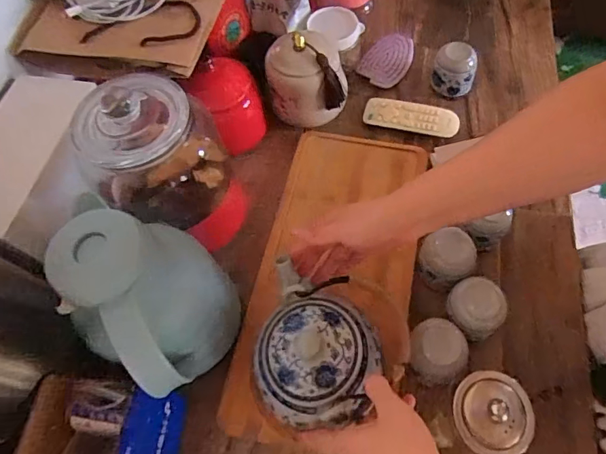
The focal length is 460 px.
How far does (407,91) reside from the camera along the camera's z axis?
0.75m

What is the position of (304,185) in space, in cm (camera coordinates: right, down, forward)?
(0.3, -6.2, 66.9)

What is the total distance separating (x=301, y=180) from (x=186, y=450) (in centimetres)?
35.6

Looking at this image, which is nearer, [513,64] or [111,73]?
[111,73]

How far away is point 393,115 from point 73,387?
1.714ft

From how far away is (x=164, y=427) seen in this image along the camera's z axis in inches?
20.39

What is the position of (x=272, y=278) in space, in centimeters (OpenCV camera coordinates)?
(-3.6, 6.4, 61.0)

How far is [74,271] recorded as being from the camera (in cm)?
38.6

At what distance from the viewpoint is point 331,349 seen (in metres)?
0.46

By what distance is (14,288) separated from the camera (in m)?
0.44

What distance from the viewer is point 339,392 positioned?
45.0cm

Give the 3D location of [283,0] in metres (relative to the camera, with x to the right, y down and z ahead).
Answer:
(-0.030, -0.361, 0.701)

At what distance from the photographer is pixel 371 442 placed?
396 mm

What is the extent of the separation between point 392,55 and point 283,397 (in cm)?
56.7

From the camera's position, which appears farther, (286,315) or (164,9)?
(164,9)

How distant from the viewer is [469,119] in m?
0.70

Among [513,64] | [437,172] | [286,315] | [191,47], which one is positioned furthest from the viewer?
[513,64]

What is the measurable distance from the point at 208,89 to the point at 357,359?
0.39 meters

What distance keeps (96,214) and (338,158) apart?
1.200 ft

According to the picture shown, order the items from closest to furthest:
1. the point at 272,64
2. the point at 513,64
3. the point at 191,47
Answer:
the point at 191,47 < the point at 272,64 < the point at 513,64

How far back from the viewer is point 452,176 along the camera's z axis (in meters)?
0.42

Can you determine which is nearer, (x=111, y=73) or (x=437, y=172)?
(x=437, y=172)

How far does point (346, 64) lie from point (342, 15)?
8.2cm
